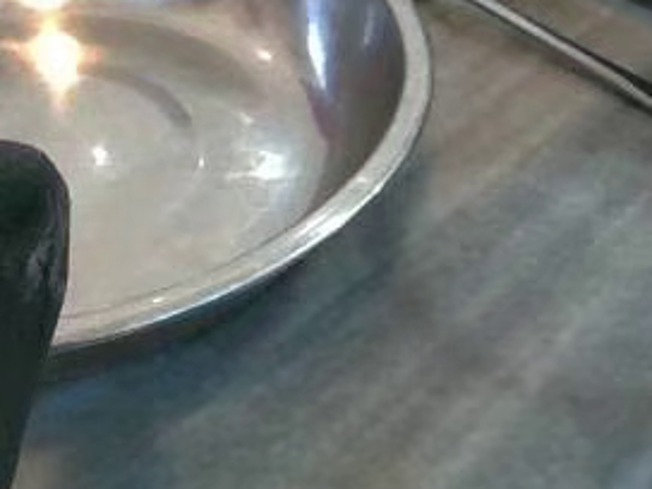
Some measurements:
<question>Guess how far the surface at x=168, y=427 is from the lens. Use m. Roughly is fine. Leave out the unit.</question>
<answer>0.15</answer>
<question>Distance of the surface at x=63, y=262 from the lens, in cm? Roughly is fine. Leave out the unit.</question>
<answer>11</answer>
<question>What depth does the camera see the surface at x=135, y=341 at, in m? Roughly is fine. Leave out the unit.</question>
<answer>0.16</answer>
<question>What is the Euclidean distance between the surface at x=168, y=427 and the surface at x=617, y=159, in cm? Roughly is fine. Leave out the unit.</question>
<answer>12</answer>
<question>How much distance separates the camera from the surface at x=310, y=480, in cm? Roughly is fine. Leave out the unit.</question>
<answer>15</answer>
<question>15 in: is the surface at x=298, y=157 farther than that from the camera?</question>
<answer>No</answer>
